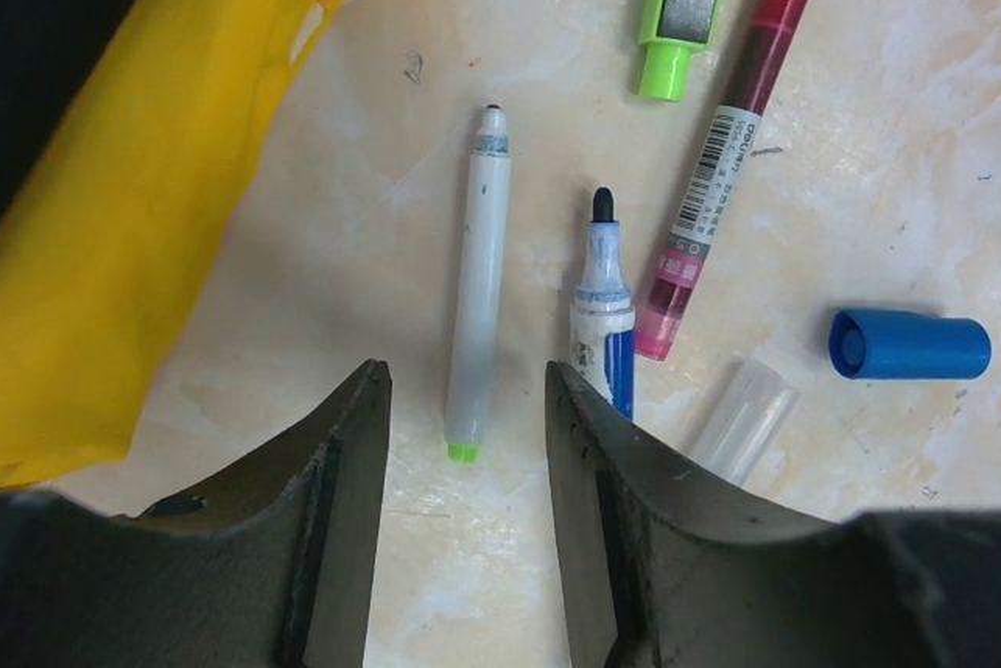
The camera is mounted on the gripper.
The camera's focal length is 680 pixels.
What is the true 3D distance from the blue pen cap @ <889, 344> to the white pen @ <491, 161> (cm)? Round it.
10 cm
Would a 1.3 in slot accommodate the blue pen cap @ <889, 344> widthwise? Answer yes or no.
Yes
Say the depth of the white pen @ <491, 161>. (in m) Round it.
0.15 m
